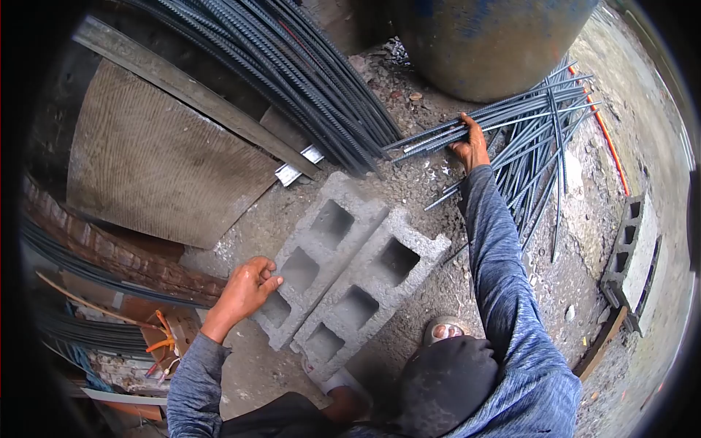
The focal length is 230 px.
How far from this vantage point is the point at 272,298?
1.588 ft

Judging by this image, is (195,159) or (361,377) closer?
(195,159)

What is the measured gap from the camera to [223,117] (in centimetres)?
30.5

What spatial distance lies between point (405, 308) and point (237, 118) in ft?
1.889

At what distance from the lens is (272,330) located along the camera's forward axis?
1.350 ft

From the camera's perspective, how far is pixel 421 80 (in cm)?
54.7

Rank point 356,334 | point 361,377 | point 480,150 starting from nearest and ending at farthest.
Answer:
point 356,334, point 480,150, point 361,377

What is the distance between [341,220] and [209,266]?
544mm

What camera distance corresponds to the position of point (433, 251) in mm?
366

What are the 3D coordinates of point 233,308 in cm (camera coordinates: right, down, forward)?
(-20.1, 13.8, 29.1)

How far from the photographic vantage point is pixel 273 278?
38.8cm

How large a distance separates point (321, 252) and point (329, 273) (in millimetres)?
40

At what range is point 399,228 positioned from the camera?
1.253ft

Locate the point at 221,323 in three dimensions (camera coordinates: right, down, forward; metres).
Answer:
(-0.220, 0.161, 0.270)

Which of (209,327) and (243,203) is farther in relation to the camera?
(243,203)

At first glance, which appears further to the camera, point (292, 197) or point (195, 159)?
point (292, 197)

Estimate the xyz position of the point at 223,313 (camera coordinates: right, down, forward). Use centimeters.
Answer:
(-22.0, 14.8, 28.2)

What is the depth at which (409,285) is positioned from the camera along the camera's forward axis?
372 millimetres

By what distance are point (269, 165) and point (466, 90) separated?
0.553 m

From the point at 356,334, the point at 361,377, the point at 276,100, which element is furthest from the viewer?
the point at 361,377

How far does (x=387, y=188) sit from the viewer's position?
1.914 feet

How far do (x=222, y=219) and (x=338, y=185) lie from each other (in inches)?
16.73

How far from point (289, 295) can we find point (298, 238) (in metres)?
0.115
